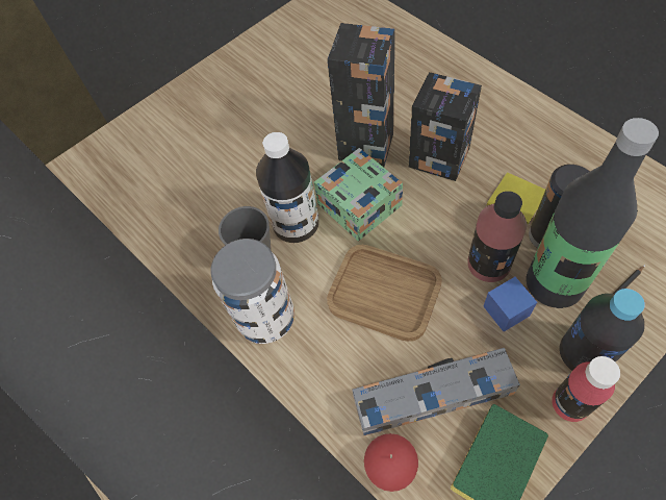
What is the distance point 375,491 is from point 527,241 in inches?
15.42

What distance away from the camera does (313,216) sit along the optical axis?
81.4 cm

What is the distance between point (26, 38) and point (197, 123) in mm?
758

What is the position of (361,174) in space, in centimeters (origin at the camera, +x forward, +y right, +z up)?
(82.0, 4.0, 10.6)

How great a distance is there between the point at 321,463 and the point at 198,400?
61 millimetres

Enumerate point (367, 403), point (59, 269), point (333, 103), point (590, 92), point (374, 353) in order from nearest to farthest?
point (59, 269) → point (367, 403) → point (374, 353) → point (333, 103) → point (590, 92)

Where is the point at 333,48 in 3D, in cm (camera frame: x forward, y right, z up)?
(74.0, 0.1, 25.6)

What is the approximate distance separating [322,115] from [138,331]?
2.508ft

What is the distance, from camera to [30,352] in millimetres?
230

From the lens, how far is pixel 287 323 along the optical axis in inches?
29.62

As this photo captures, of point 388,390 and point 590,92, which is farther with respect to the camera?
point 590,92

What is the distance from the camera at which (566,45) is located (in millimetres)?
2112

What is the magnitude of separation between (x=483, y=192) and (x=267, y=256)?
0.366 m

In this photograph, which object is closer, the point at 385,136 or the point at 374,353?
the point at 374,353

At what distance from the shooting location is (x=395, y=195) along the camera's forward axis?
81.8 centimetres

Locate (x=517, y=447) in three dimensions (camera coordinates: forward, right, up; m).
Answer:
(0.648, 0.206, -0.219)

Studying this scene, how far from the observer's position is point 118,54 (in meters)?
2.280

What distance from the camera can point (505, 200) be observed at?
0.671 meters

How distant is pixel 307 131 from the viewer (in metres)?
0.942

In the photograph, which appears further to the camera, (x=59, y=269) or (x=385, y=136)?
(x=385, y=136)

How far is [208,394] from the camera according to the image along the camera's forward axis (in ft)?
0.789

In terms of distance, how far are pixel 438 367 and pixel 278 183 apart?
0.971 feet

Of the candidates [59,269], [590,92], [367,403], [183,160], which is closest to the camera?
[59,269]
